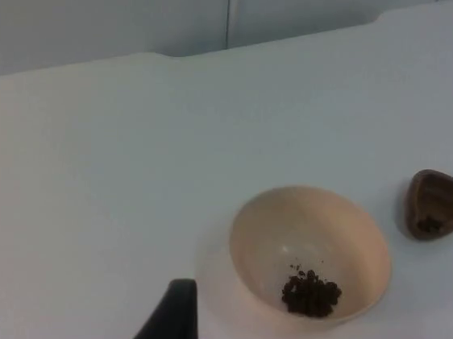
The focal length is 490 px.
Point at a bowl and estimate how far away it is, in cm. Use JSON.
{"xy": [310, 254], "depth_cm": 51.1}
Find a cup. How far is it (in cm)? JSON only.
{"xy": [433, 214], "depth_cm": 54.7}
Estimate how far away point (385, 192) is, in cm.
57.9
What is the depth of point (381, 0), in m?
0.84
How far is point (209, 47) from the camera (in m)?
0.79
